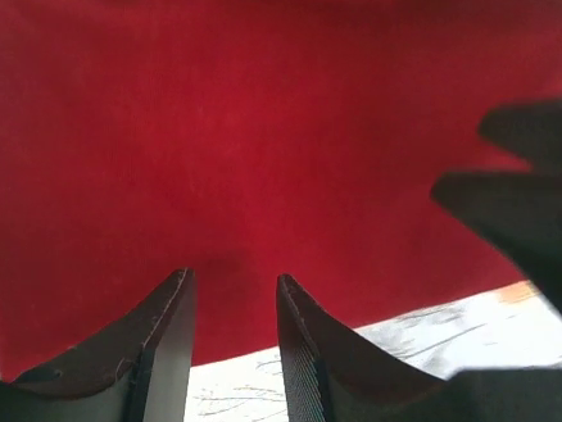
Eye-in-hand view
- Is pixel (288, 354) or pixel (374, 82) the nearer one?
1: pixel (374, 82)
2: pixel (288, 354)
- 2
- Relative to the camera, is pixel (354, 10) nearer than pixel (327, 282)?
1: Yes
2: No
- 1
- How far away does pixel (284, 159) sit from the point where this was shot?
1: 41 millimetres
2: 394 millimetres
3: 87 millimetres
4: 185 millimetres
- 4
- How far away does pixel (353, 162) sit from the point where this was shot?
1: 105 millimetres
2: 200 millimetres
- 2
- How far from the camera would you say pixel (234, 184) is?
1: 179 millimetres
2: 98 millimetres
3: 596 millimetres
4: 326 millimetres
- 1
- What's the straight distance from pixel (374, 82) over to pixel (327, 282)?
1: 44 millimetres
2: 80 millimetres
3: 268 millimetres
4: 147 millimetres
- 2
